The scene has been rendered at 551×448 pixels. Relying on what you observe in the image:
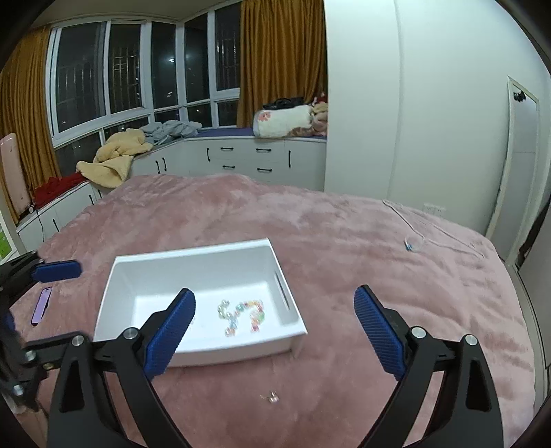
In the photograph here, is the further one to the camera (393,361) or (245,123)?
(245,123)

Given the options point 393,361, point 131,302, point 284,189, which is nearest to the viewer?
point 393,361

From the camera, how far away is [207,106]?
2.21 m

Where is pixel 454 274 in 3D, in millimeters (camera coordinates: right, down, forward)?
(424, 109, 360)

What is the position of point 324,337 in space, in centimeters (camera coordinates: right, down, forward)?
(8.0, 17.6, 30.7)

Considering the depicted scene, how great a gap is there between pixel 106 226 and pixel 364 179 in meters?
1.27

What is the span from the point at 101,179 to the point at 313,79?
1.86 metres

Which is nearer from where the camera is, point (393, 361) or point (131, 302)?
point (393, 361)

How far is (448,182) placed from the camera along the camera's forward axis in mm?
909

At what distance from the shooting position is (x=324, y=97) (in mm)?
1357

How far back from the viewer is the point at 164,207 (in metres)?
0.57

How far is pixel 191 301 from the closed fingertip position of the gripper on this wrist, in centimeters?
5.3

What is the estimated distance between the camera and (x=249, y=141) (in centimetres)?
159.4

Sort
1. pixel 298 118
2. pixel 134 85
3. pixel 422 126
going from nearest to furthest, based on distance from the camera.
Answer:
pixel 422 126
pixel 298 118
pixel 134 85

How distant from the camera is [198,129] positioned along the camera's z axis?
193.8 centimetres

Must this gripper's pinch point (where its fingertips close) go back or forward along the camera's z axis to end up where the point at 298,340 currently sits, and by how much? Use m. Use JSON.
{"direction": "forward", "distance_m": 0.124}

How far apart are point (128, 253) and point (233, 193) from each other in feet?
1.27

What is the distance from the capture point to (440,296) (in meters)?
0.32

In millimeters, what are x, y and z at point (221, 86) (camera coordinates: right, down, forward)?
(-629, -1667, 2015)

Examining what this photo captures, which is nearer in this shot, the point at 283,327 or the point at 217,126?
the point at 283,327

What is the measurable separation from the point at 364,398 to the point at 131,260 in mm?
427

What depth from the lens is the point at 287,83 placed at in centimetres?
166.6

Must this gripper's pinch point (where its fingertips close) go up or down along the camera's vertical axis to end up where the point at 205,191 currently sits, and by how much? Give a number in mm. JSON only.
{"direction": "up", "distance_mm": 155}

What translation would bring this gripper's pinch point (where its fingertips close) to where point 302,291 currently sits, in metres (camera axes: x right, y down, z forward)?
(0.050, 0.082, 0.260)

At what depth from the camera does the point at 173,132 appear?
1.72 meters

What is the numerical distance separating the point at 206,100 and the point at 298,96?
3.911ft

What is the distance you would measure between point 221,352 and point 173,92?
9.774ft
